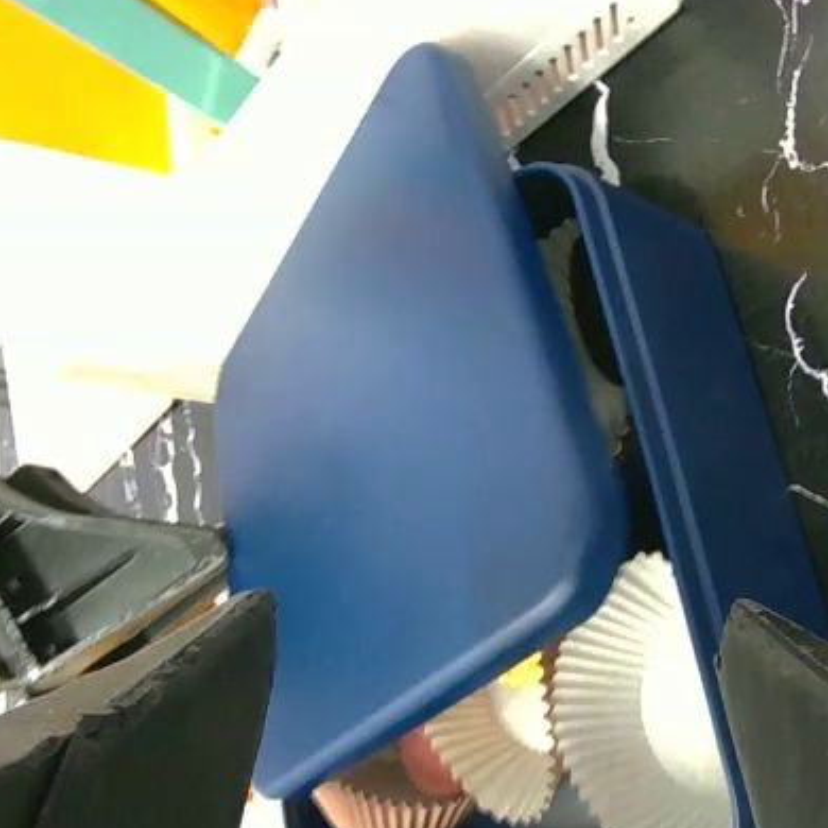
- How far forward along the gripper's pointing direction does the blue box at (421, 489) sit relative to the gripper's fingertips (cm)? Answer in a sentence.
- In the gripper's forward direction, the gap from the tips to the blue box at (421, 489) measures 6.3cm.
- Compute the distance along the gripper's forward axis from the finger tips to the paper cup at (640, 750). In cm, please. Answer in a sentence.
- To be level with the paper cup at (640, 750), the gripper must still advance 1.9cm.
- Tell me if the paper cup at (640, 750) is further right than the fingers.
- Yes
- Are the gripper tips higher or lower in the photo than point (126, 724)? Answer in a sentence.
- The gripper tips are higher in the photo.
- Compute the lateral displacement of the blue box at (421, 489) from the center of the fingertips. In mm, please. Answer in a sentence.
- The left-right offset of the blue box at (421, 489) with respect to the end effector is 18mm left.
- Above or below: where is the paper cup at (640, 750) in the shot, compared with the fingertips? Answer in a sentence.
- In the shot, the paper cup at (640, 750) is below the fingertips.
